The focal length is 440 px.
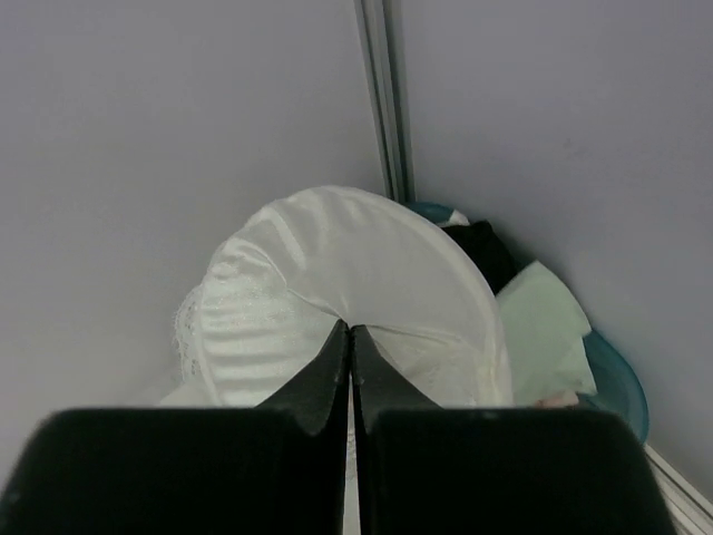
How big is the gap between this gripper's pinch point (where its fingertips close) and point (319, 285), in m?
0.03

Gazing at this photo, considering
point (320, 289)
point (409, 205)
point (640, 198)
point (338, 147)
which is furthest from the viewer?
point (409, 205)

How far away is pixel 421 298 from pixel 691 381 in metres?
0.33

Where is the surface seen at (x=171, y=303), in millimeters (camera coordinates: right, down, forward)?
(-211, 40, 499)

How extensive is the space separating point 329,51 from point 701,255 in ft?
1.09

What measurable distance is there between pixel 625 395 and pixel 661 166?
0.785ft

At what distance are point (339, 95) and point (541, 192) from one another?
0.22 m

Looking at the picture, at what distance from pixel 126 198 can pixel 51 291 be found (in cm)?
11.4

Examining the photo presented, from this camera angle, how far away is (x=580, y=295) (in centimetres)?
42.3

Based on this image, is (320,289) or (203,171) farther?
(203,171)

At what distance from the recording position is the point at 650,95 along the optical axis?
244 mm

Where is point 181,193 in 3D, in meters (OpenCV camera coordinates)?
(-0.162, -0.070, 0.405)

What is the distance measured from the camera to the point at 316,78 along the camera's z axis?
16.01 inches

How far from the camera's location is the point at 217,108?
0.37m

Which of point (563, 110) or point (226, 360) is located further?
point (563, 110)

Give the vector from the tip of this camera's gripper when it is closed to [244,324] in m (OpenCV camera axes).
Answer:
(-0.044, 0.003, 0.032)

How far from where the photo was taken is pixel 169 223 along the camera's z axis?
0.42 m

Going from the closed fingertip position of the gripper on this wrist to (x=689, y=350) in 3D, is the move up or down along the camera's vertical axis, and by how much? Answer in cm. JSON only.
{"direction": "down", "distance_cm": 4.5}

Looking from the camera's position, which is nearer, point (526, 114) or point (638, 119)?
point (638, 119)

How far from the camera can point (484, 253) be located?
44.9cm

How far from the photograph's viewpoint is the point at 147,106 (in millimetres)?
332

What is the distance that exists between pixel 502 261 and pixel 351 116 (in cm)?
22.1

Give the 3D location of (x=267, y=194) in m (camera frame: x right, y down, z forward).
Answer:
(-0.094, -0.080, 0.473)

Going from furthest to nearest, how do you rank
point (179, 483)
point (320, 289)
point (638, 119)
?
point (638, 119), point (320, 289), point (179, 483)

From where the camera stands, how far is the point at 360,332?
0.431 ft

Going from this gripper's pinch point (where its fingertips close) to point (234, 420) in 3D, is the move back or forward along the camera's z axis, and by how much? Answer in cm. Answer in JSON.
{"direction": "back", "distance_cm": 11.5}

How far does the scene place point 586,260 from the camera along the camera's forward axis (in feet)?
1.26
